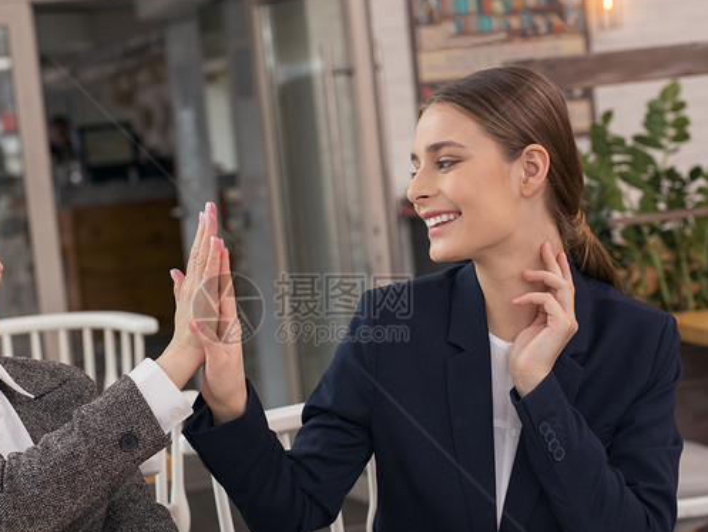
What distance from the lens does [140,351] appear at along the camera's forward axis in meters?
2.86

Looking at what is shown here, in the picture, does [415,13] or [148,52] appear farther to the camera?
[148,52]

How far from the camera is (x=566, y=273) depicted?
1482 millimetres

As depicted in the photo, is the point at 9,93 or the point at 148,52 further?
the point at 148,52

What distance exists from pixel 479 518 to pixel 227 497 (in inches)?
15.4

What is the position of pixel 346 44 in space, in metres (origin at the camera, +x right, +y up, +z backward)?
(-0.03, 0.82, -4.53)

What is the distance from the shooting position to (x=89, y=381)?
162 cm

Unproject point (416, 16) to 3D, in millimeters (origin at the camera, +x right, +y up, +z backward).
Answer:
(267, 1067, -5231)

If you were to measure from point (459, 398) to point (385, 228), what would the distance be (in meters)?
3.21

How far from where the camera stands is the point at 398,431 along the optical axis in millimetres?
1506

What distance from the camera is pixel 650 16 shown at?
5.59 metres

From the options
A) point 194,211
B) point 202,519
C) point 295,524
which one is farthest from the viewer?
point 194,211

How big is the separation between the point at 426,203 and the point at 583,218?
24 cm

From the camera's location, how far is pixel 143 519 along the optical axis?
1.49 metres

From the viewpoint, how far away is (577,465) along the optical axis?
1.33m

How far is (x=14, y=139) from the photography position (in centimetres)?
496

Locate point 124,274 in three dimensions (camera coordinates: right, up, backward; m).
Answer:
(-1.44, -0.05, -7.53)

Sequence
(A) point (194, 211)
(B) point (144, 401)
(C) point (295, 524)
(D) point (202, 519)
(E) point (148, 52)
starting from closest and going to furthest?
(B) point (144, 401) → (C) point (295, 524) → (D) point (202, 519) → (A) point (194, 211) → (E) point (148, 52)

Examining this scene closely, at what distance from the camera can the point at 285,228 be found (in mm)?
5232

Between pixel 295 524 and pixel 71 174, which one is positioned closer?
pixel 295 524

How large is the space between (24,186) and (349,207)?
1.36 metres

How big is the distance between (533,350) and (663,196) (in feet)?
7.18

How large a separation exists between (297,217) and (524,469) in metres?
3.80
